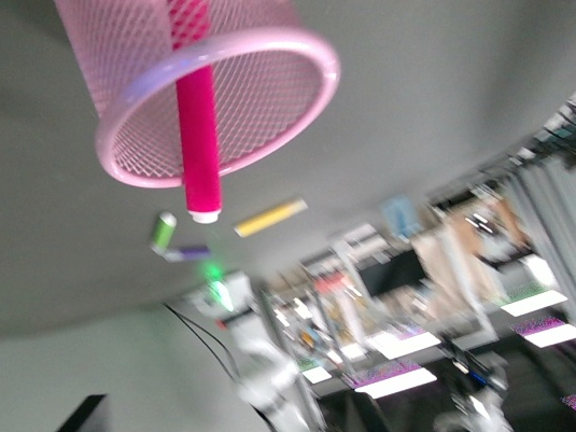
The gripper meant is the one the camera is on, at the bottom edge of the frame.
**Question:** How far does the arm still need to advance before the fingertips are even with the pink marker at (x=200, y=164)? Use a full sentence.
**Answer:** The pink marker at (x=200, y=164) lies ahead of the gripper tips, along the gripper axis, by 0.6 inches.

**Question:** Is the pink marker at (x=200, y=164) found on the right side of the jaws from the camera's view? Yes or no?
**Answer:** No

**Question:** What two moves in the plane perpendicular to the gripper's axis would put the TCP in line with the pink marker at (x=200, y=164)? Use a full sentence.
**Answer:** The sideways and vertical offset from the gripper's axis to the pink marker at (x=200, y=164) is 0.5 inches to the left and 4.0 inches up.

